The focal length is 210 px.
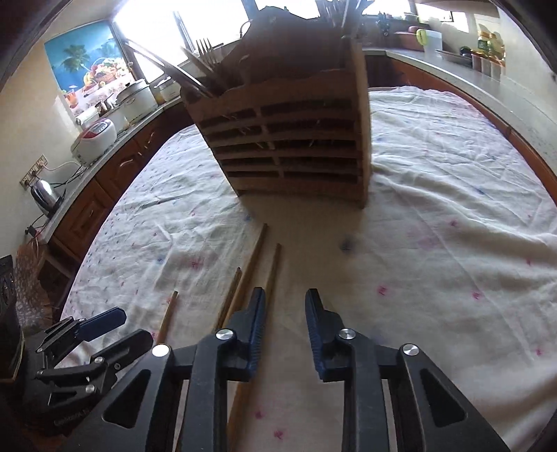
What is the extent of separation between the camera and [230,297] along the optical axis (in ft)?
0.510

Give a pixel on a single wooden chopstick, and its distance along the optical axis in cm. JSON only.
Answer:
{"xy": [169, 316], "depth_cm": 15.9}

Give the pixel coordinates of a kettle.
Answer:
[45,194]

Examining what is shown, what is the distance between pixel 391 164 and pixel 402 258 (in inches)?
4.42

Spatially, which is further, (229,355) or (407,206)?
(407,206)

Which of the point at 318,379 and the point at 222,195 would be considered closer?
the point at 318,379

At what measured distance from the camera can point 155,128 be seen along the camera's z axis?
106.7 centimetres

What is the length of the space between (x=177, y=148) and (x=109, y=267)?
0.317 m

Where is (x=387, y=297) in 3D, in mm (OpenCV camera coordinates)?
(68, 39, 125)

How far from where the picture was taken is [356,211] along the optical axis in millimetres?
174

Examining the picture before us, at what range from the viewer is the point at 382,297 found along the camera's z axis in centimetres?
12.6

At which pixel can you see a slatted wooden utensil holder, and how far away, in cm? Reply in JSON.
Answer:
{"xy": [288, 146], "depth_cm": 15.7}

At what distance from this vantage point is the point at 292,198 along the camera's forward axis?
0.668 feet

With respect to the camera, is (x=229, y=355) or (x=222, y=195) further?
(x=222, y=195)

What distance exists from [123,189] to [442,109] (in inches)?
51.69

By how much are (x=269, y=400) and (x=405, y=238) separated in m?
0.148

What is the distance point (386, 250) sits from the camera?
0.475 feet

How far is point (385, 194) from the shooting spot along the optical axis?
0.576 feet

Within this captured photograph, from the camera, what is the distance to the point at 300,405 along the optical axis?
98mm

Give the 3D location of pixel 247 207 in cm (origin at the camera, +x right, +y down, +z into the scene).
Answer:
(-3.6, -3.1, 21.5)
